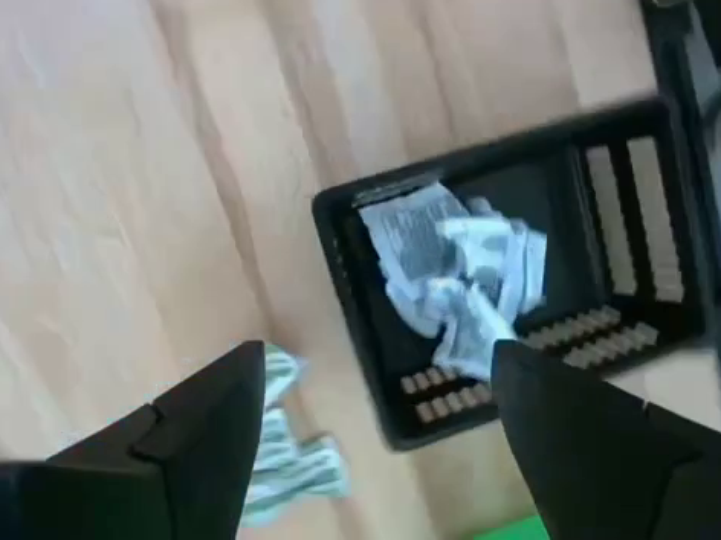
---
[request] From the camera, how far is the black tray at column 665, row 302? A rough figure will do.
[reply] 0.22m
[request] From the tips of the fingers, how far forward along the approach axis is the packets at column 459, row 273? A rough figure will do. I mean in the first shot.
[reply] 0.11m
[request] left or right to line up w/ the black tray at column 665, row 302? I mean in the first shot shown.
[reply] right
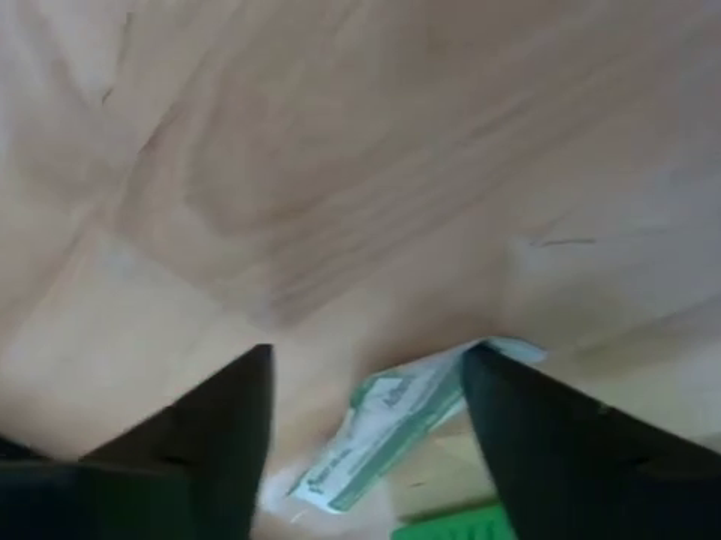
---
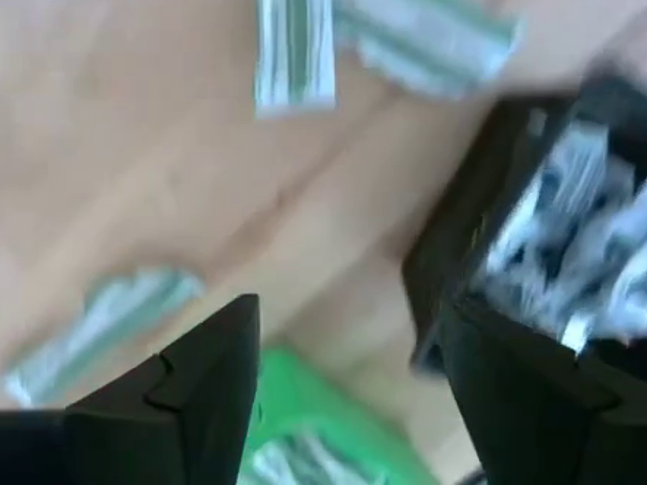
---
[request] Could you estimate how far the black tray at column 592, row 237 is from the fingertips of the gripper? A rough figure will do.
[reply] 0.13m
